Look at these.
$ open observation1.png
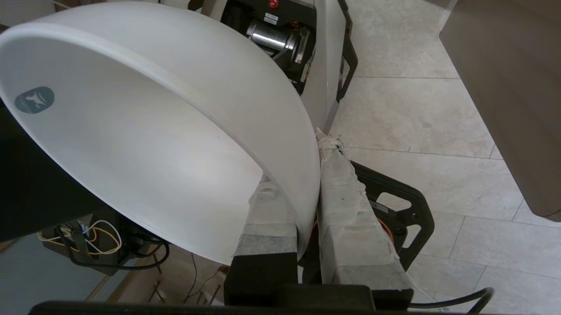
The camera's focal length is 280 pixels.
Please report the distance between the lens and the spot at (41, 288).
Its depth is about 206.0 centimeters.
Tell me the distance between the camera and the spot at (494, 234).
Around 133.2 centimeters.
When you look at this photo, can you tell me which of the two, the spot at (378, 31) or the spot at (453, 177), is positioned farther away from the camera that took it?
The spot at (453, 177) lies farther out.
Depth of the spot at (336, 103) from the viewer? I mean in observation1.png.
Estimated at 97.0 centimeters.
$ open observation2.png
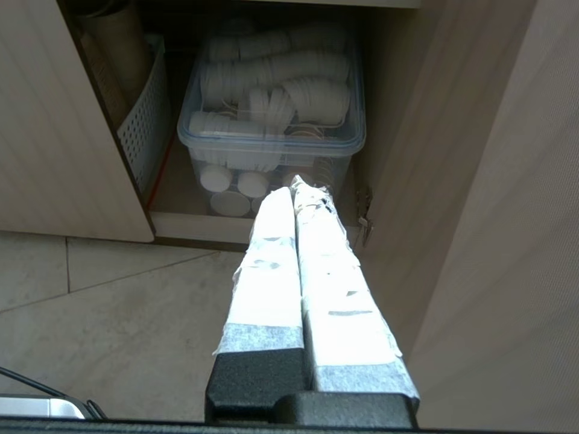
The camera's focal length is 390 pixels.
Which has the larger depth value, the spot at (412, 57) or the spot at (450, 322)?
My answer is the spot at (412, 57).
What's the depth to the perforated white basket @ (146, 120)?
About 72.2 centimeters from the camera.
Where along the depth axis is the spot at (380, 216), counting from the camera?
About 59.5 centimeters.
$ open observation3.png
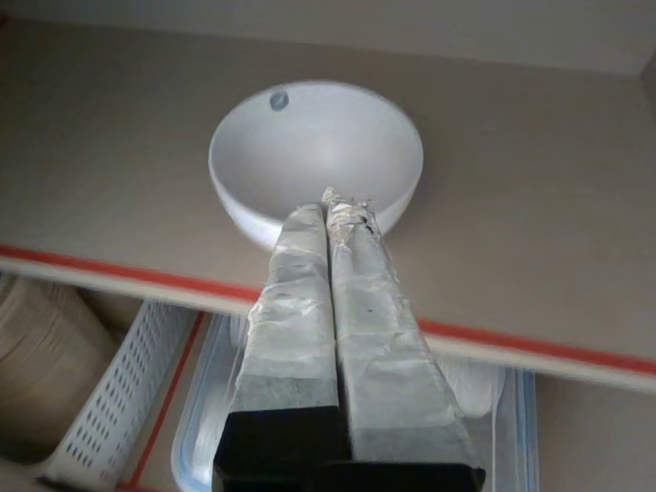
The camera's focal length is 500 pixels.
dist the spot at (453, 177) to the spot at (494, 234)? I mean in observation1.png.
~39.1 centimeters
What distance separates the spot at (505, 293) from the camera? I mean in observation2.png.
The spot at (505, 293) sits about 29.8 centimeters away.
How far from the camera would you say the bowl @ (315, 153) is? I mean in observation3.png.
It's 32.9 centimeters away.
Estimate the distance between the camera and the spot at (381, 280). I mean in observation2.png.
58.7 centimeters.
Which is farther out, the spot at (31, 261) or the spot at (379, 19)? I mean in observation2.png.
The spot at (31, 261) is more distant.
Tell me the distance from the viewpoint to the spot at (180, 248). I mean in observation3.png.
Somewhere near 31.3 centimeters.
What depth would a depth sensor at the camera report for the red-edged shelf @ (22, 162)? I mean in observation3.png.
It's 35.7 centimeters away.
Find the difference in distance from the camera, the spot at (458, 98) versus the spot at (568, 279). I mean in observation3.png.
I'd say 10.5 centimeters.
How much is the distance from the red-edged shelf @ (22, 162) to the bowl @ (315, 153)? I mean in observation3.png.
I'd say 22.8 centimeters.
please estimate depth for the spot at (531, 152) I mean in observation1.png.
33.9 centimeters, roughly.
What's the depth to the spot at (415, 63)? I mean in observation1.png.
The camera is 102.6 centimeters from the spot at (415, 63).
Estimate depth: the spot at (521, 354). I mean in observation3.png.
Approximately 28.0 centimeters.
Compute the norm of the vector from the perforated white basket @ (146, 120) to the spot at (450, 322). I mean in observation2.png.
Estimated: 61.6 centimeters.
